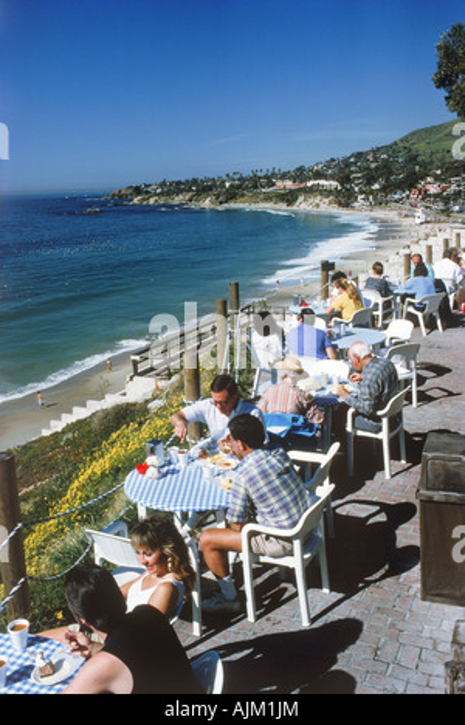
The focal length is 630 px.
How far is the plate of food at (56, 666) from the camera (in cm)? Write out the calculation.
Endpoints: (31, 679), (82, 659)
True size ~ 23.1 cm
Size in pixels = sqrt((82 - 31)**2 + (679 - 659)**2) = 55 px
Distance = focal length * true size / size in pixels = 630 * 23.1 / 55 = 264.6 cm
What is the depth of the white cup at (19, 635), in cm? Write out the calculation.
Endpoints: (19, 618), (19, 652)
True size ~ 15.4 cm
Size in pixels = 652 - 618 = 34 px
Distance = focal length * true size / size in pixels = 630 * 15.4 / 34 = 285.4 cm
